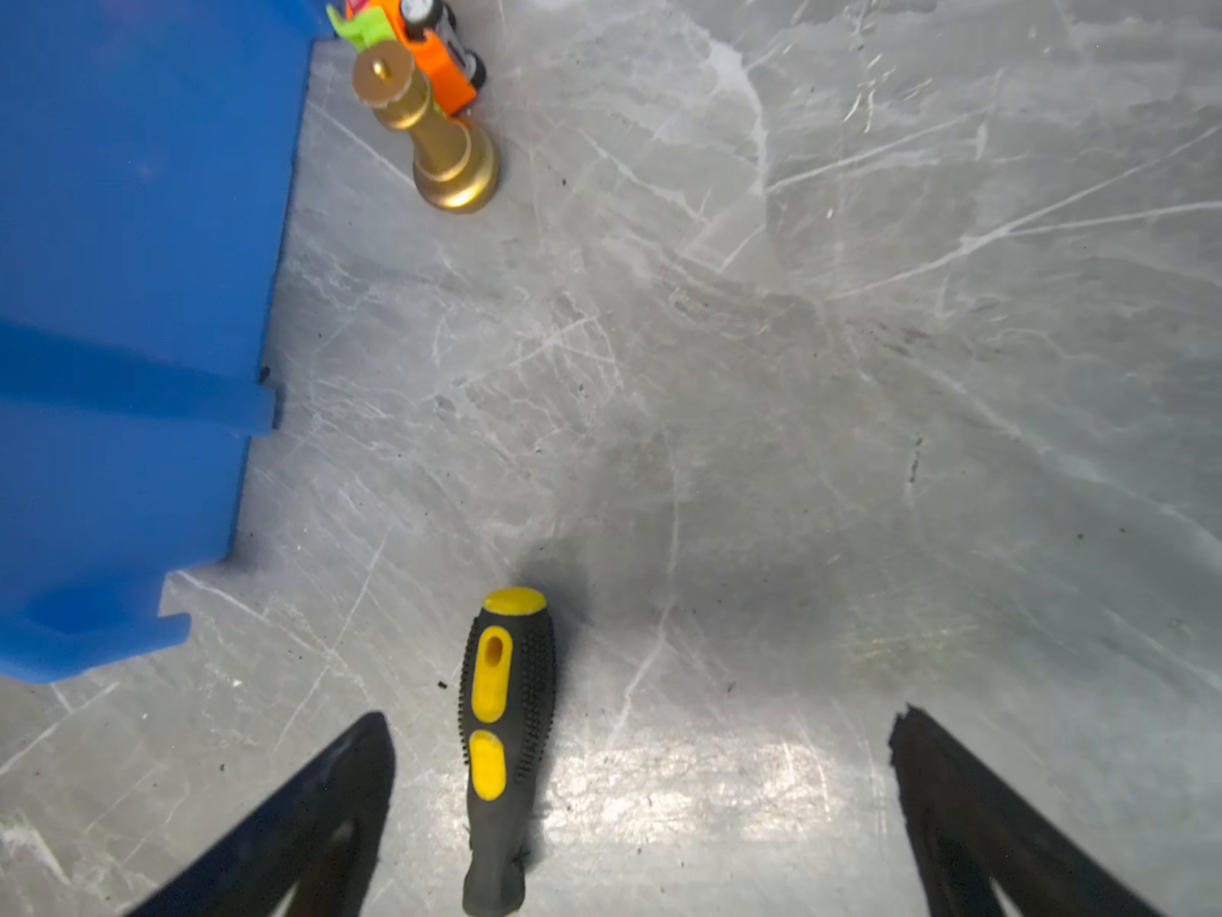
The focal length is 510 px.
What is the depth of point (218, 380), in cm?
15.8
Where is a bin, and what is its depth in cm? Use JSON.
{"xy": [84, 316], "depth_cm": 12.3}
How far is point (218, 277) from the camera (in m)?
0.159
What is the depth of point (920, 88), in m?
0.161
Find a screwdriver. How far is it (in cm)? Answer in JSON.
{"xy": [502, 740], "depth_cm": 13.8}
